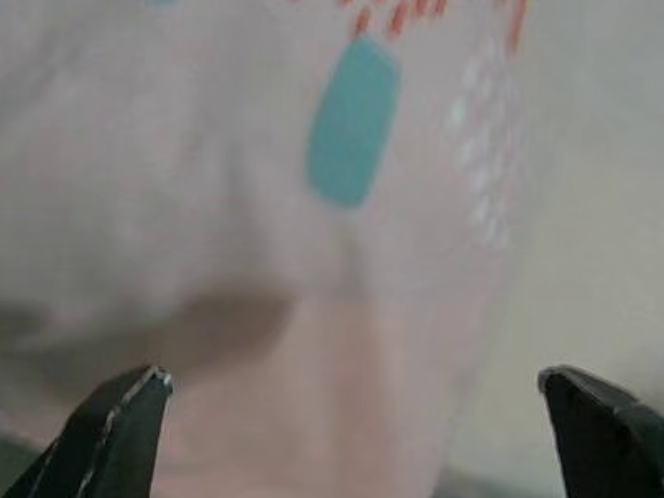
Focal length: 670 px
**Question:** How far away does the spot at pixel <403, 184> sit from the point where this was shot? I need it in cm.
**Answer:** 15.8

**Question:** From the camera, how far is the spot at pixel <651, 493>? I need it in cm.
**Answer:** 8.2

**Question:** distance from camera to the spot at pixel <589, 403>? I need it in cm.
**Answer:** 10.0

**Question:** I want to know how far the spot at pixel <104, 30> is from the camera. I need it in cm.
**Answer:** 11.3

